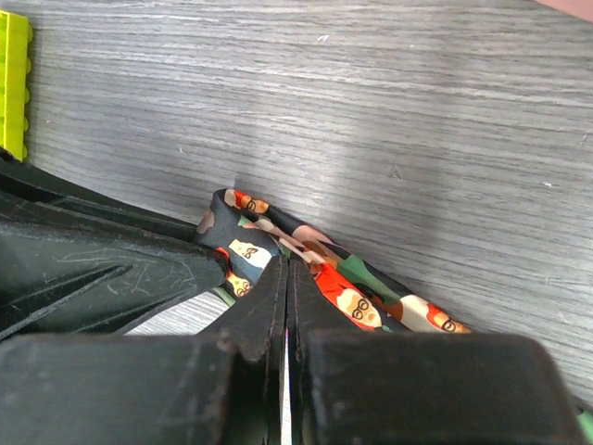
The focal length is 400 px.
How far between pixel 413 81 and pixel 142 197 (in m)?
0.134

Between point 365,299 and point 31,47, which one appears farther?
point 31,47

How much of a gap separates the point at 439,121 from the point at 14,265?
0.143m

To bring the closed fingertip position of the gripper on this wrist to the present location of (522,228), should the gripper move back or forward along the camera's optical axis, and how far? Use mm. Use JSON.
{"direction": "back", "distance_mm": 24}

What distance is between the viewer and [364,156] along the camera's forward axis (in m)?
0.142

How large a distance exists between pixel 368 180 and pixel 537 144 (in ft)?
0.174

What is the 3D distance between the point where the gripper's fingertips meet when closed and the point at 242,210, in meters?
0.029

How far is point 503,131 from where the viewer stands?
12.2 centimetres

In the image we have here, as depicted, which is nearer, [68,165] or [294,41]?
[294,41]

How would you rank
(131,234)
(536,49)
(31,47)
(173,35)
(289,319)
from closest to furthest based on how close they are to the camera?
(289,319) → (536,49) → (131,234) → (173,35) → (31,47)

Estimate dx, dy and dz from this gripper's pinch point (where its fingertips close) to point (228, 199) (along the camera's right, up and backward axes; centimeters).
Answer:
(-2.3, 2.6, -0.9)

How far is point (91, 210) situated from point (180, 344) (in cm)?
12.4

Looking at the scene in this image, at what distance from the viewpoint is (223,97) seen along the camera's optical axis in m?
0.163

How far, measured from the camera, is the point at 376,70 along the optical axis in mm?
135

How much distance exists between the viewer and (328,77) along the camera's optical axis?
0.142 m

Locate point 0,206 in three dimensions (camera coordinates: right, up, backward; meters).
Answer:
(-0.086, 0.005, -0.115)

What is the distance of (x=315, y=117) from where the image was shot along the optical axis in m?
0.147

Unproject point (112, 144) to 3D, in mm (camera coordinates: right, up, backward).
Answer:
(-90, 38, -196)

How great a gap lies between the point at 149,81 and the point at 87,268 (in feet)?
0.295

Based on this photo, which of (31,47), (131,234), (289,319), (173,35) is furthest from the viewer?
(31,47)

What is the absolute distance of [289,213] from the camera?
0.160 meters

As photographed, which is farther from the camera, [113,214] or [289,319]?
[113,214]

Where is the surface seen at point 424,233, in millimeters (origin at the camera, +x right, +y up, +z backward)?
(44, -4, -138)

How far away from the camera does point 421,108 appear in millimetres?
131

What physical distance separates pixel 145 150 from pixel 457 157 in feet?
0.447

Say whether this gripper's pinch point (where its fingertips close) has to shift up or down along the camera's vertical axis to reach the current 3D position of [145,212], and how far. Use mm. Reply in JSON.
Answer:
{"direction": "up", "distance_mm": 21}

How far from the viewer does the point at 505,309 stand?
0.433 ft
